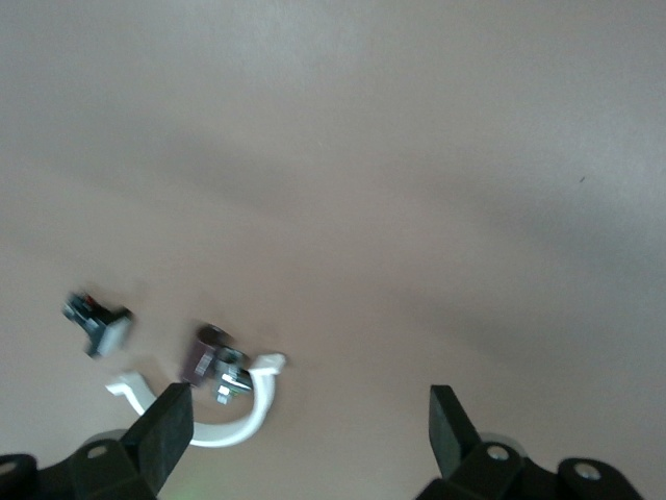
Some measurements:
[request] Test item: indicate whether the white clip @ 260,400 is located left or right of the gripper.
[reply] Left, as far as I can tell.
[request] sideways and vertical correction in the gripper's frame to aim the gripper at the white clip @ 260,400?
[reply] Move 6.5 cm left and 10.4 cm down.
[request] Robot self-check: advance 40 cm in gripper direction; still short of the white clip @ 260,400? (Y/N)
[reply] N
